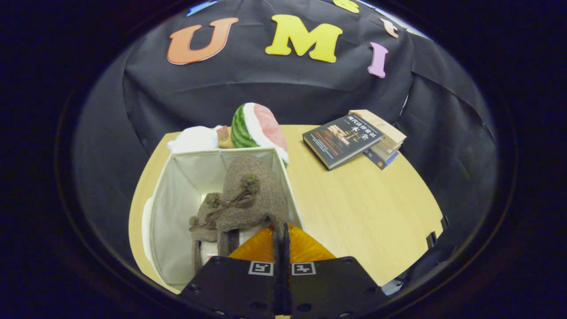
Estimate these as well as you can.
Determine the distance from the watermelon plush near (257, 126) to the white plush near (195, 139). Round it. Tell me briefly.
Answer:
About 18 centimeters.
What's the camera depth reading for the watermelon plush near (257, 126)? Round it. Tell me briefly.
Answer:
34 centimeters from the camera.
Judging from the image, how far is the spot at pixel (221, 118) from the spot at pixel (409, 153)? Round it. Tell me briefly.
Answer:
The distance is about 126 centimeters.
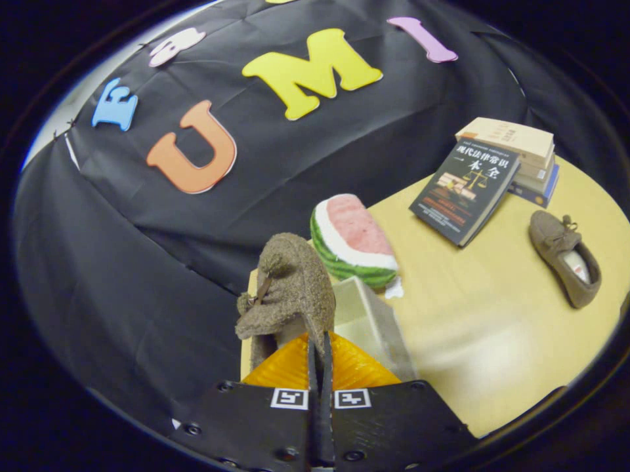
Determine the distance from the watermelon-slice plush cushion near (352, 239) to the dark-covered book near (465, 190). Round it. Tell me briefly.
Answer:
About 28 centimeters.
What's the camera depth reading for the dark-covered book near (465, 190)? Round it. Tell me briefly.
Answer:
36 centimeters from the camera.
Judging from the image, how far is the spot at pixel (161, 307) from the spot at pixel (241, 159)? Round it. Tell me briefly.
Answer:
The distance is about 72 centimeters.
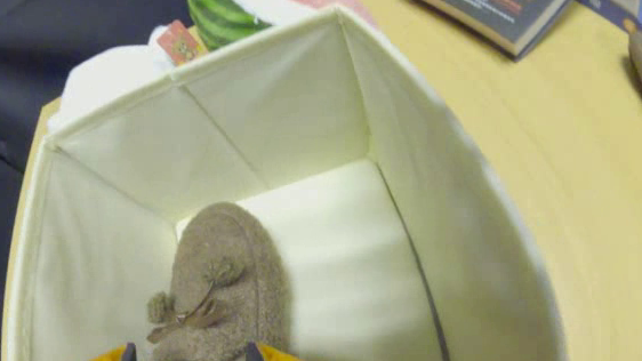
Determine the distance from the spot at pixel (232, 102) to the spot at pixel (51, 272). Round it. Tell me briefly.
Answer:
About 15 centimeters.
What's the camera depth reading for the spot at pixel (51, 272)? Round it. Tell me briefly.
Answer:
14 centimeters from the camera.
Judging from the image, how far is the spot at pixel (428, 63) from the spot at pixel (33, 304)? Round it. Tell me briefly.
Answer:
The distance is about 41 centimeters.
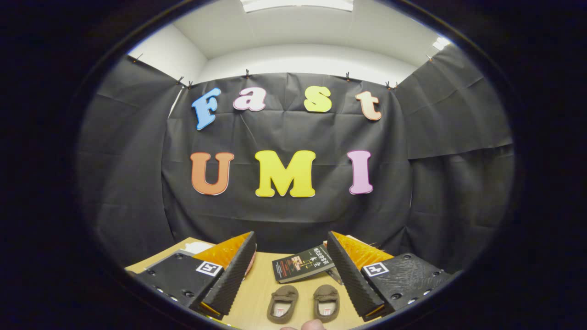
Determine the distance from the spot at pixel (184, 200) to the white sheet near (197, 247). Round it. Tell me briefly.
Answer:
About 47 centimeters.
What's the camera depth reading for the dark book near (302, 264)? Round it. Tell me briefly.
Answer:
48 centimeters from the camera.
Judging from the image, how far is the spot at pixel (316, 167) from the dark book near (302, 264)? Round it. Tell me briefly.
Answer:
The distance is about 60 centimeters.
